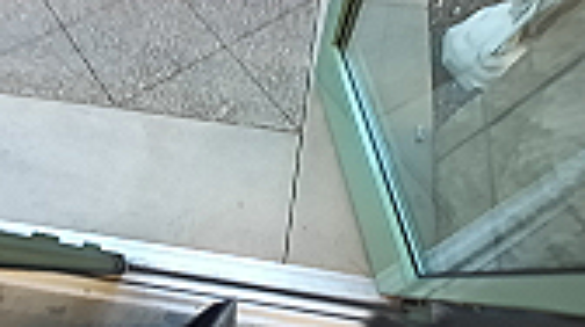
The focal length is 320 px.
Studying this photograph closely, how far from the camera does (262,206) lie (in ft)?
3.621

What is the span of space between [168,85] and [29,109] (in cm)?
52.1

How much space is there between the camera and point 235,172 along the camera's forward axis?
1141mm

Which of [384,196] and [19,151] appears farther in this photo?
[19,151]

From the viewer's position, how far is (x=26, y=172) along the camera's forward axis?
1.113 meters

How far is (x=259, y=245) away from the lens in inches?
41.84

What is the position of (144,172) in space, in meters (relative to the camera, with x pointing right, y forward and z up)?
(-0.527, 1.132, -0.030)

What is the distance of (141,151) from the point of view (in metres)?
1.156

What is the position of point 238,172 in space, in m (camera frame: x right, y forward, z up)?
(-0.191, 1.142, -0.030)

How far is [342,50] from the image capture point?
3.093 ft

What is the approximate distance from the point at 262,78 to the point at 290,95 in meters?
0.136

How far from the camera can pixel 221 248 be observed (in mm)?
1055

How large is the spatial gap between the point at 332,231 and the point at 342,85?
0.485m

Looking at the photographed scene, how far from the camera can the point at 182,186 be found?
1.120 metres

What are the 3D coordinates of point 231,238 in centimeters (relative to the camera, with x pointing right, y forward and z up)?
(-20.3, 106.9, -25.3)

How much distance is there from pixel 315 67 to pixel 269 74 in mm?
187

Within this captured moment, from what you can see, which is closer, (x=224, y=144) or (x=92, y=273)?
(x=92, y=273)

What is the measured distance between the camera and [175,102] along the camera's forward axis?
1.214 meters

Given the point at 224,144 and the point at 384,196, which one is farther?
the point at 224,144

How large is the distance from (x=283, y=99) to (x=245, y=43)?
30.7 centimetres

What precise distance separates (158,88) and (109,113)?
201 millimetres
